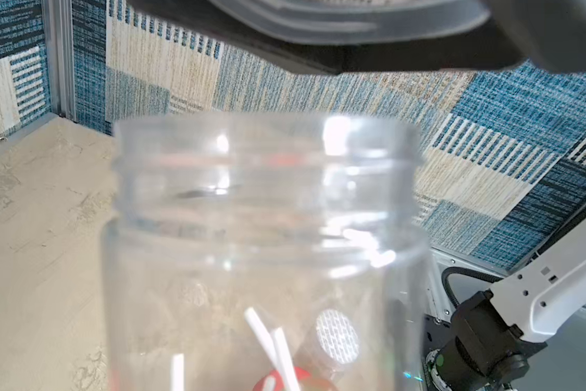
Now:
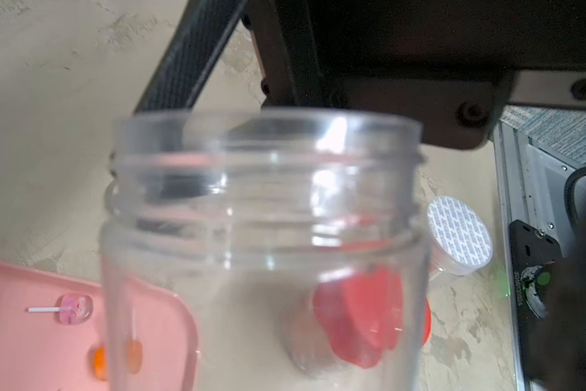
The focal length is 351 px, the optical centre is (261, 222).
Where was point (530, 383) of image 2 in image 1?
out of view
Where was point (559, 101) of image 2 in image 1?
moved
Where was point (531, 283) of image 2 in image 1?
[433, 365]
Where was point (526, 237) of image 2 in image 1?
[428, 326]
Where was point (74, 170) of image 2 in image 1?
[50, 332]
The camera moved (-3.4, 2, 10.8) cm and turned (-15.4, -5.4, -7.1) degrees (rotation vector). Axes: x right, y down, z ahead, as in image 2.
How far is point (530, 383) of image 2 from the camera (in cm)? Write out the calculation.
Same point in image 1: out of view, so can't triangulate
Estimated depth ≈ 34.5 cm
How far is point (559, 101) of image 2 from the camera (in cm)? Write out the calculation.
Same point in image 1: it moved, so can't triangulate
Estimated depth ≈ 9.1 cm
